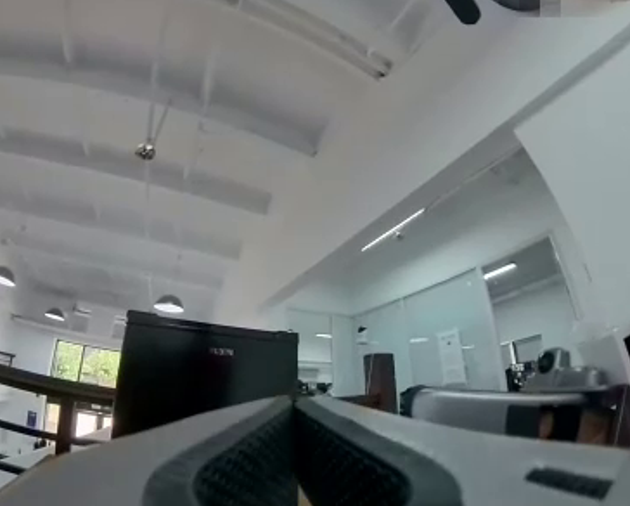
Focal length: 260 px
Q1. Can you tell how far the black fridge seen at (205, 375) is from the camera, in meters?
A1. 0.5 m

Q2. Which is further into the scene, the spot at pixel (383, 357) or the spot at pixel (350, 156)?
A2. the spot at pixel (350, 156)

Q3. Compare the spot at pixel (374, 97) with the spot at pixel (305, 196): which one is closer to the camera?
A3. the spot at pixel (374, 97)

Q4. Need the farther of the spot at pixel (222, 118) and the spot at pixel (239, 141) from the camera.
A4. the spot at pixel (239, 141)

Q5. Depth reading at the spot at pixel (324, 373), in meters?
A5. 4.2 m

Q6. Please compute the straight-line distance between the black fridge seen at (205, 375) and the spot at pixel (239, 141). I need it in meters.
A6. 2.9 m

